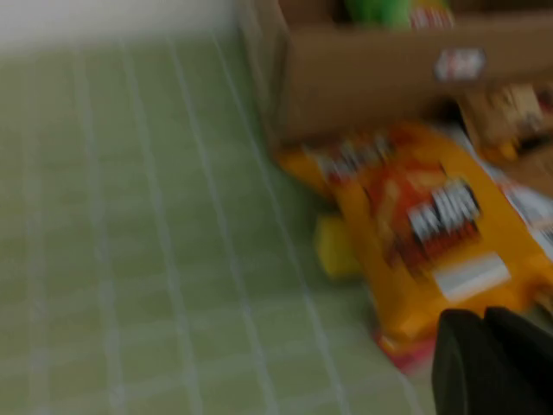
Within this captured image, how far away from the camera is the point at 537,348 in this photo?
9.1 cm

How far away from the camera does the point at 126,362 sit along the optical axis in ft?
1.223

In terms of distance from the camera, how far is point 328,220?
0.421 metres

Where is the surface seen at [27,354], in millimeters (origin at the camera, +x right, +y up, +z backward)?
(-172, -98, -369)

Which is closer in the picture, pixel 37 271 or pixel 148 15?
pixel 37 271

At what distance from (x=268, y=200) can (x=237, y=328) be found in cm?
12.9

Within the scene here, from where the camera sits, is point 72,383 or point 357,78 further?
point 357,78

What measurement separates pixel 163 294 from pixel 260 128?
208mm

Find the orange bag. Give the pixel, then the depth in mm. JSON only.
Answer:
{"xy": [431, 234], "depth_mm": 323}

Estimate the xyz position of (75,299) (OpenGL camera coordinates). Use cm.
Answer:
(-15.0, -6.4, -39.8)

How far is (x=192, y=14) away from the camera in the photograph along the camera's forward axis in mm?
610

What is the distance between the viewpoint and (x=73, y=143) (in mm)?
498

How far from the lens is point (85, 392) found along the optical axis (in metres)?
0.358

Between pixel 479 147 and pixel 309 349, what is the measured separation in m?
0.222

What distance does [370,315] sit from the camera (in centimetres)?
41.6

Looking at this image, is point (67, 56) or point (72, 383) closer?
point (72, 383)

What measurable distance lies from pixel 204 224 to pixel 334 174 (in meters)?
0.124

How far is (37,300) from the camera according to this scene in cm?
39.4
